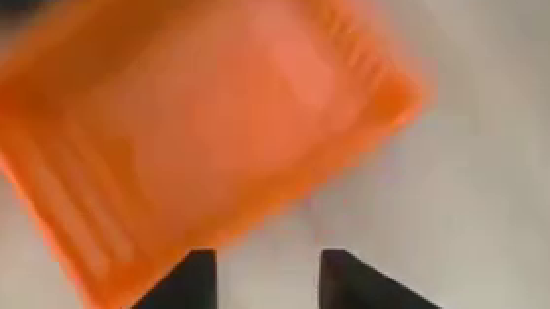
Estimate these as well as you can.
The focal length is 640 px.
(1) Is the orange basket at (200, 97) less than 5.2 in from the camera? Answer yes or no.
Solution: no
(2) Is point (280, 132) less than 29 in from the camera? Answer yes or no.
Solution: yes
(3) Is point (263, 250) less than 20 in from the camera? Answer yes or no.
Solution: yes
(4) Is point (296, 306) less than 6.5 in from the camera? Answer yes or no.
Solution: no
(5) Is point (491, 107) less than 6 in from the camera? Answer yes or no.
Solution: no
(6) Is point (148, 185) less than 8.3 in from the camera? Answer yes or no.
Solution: no
